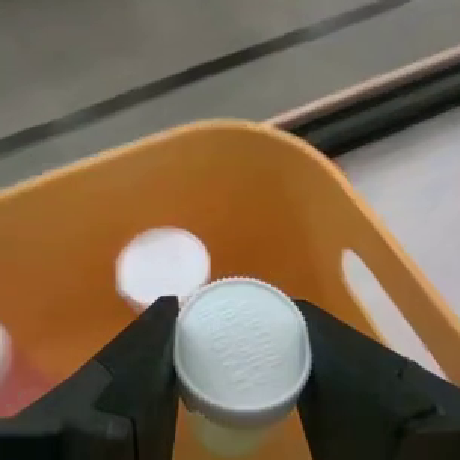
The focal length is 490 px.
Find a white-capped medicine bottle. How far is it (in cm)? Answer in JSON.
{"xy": [243, 353], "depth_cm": 8.6}
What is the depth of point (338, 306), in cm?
14.2
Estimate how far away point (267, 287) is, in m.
0.094
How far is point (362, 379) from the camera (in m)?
0.069
